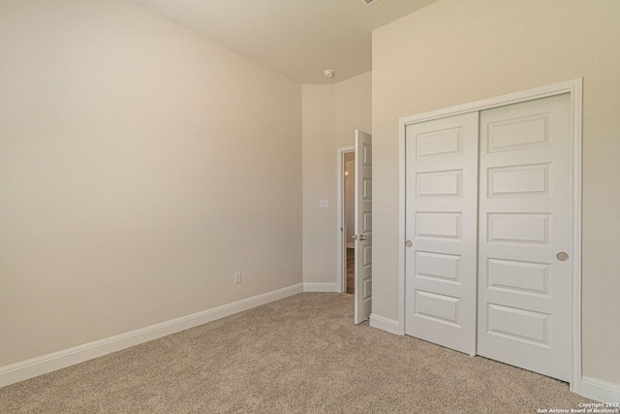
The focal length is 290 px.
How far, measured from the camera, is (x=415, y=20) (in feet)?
8.81

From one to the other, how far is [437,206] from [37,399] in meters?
3.27

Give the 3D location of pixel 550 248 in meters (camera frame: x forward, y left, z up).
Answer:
(2.04, -1.72, -0.30)

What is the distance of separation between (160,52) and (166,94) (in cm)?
39

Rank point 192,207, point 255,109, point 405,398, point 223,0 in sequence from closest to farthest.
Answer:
point 405,398 < point 223,0 < point 192,207 < point 255,109

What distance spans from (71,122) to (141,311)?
1.72 metres

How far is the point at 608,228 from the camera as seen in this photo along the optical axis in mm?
1793

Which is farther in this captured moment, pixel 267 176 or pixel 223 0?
pixel 267 176

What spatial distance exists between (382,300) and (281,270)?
1547 mm

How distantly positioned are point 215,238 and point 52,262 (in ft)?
4.53

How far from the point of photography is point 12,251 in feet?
6.66

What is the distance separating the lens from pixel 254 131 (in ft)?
11.9

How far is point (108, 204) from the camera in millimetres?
2455

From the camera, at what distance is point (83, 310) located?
7.67ft

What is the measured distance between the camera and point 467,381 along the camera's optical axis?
2020 mm

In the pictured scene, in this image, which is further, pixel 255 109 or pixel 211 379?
pixel 255 109

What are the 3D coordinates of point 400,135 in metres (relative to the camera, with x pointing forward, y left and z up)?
(2.76, -0.87, 0.69)

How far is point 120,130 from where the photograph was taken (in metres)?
2.53

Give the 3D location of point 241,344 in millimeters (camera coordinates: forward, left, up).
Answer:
(2596, 621, -1252)

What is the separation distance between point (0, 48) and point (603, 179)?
410 cm

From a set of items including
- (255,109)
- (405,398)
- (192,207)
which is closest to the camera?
(405,398)

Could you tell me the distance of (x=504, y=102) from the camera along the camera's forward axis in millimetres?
2189
